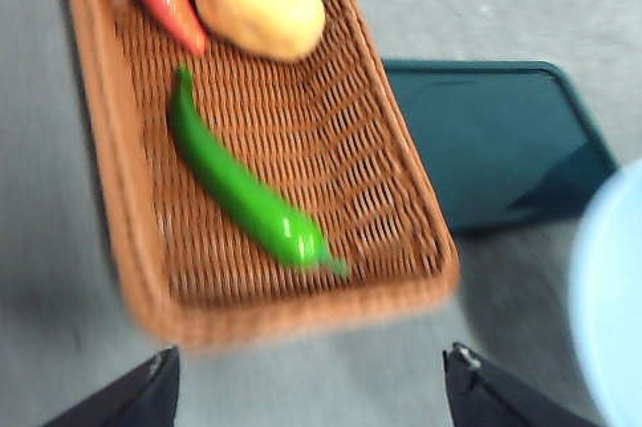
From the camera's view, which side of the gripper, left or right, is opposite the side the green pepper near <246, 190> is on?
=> Right.
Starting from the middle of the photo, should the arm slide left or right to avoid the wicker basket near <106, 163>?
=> Right.
